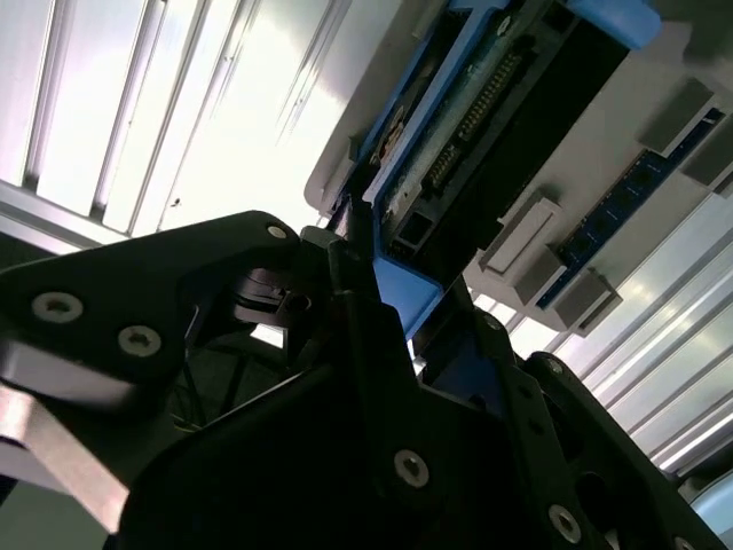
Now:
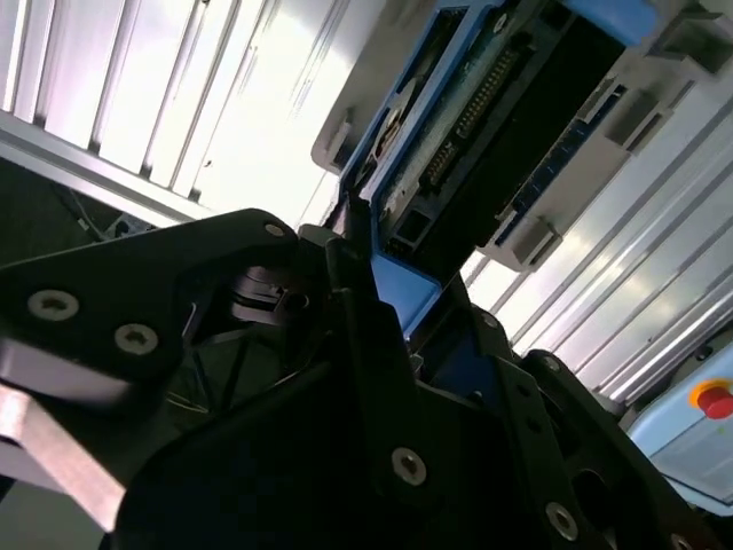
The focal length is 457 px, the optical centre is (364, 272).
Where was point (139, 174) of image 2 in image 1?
[89, 217]
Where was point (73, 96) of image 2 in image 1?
[0, 120]
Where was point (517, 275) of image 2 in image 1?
[558, 333]
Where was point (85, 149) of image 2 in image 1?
[20, 185]
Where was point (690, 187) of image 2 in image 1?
out of view
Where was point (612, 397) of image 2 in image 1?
[664, 465]
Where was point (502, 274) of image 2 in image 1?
[539, 332]
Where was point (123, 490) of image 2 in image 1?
on the gripper
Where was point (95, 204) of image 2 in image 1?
hidden
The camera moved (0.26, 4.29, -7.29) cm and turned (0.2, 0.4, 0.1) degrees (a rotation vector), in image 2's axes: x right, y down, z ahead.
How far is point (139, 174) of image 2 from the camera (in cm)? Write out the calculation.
In image 1: (89, 217)
Lens distortion: small
Corrected for the turn = (89, 217) rotated by (-0.2, -0.4, -0.1) degrees = (85, 219)
Parallax in x = 85 - 139 = -54 px
Pixels from centre = 85 - 364 = -279 px
Depth = (focal length × move right - pixels from centre × move ahead) / parallax = (457 × 0.26 - (-279) × (-7.29)) / (-54) = (118.82 - 2033.91) / (-54) = -1915.09 / (-54) = 35.5 cm
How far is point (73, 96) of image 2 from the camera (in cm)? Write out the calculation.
In image 1: (0, 120)
Lens distortion: small
Corrected for the turn = (0, 120) rotated by (-0.2, -0.4, -0.1) degrees = (-5, 122)
Parallax in x = -5 - 73 = -78 px
Pixels from centre = -5 - 364 = -369 px
Depth = (focal length × move right - pixels from centre × move ahead) / parallax = (457 × 0.26 - (-369) × (-7.29)) / (-78) = (118.82 - 2690.01) / (-78) = -2571.19 / (-78) = 33.0 cm
